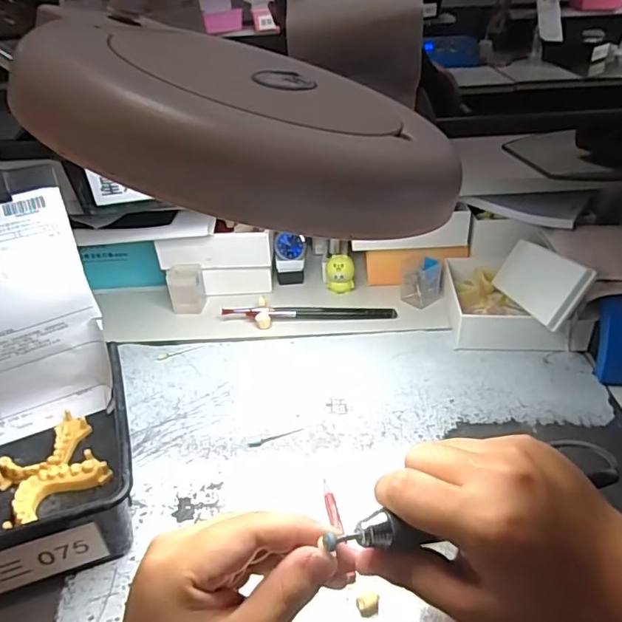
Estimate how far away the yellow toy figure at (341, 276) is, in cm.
61.8
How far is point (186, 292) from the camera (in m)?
0.600
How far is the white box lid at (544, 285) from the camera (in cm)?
50.9
